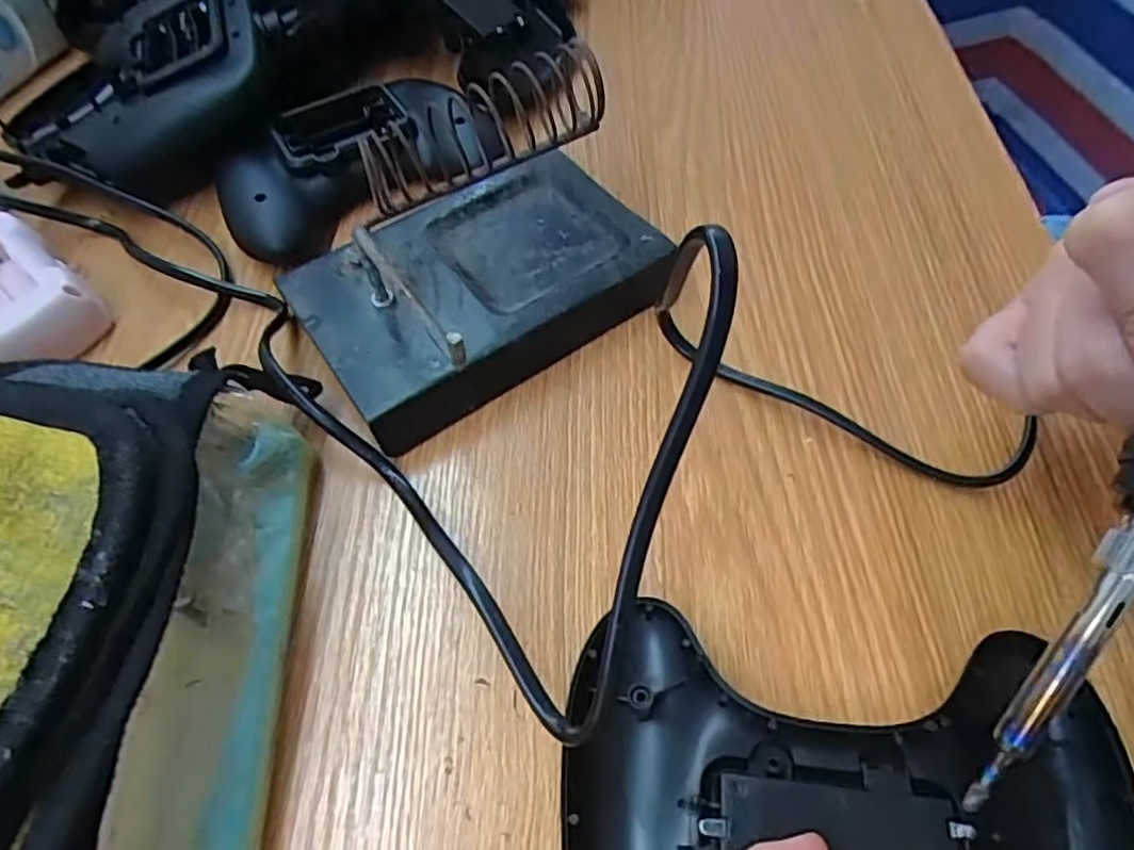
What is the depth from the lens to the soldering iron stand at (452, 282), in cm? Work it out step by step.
Opposite edges: (337, 381), (630, 208)
True size across the line of sight ~ 12.2 cm
Size in the image = sqrt((630 - 337)**2 + (381 - 208)**2) = 340 px
Focal length ~ 700 px
Distance = focal length * true size / size in the image = 700 * 12.2 / 340 = 25.1 cm
